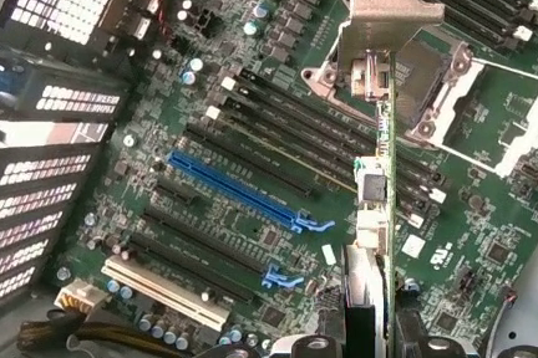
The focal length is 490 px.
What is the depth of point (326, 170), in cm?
31.9
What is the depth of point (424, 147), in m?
0.322
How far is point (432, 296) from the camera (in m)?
0.333
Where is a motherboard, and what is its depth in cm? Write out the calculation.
Pixel: (214, 221)
Edge pixels: (135, 49), (532, 250)
Apparent span = √((532 - 135)² + (250 - 49)²) = 445 px
True span ≈ 29.3 cm
Depth = focal length × true span / apparent span = 490 × 29.3 / 445 = 32.3 cm
